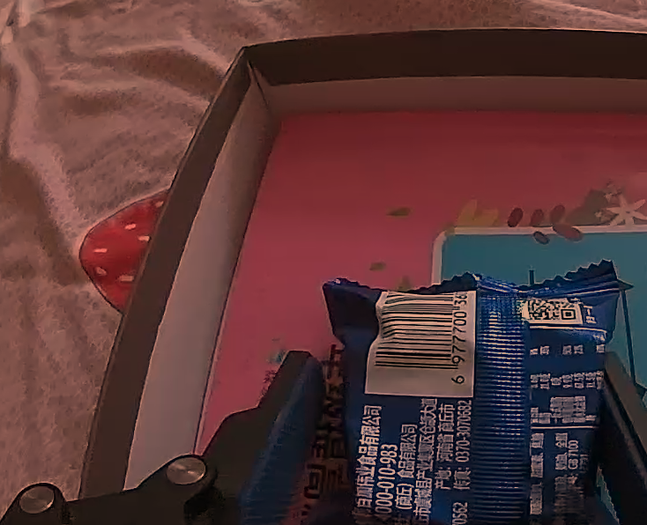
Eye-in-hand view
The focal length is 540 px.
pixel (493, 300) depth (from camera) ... 4.3 inches
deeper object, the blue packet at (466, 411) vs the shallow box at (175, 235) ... the shallow box
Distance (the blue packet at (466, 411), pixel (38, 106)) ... 9.8 inches
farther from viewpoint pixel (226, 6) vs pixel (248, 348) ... pixel (226, 6)
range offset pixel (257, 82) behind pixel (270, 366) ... 1.4 inches
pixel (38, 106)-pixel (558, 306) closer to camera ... pixel (558, 306)
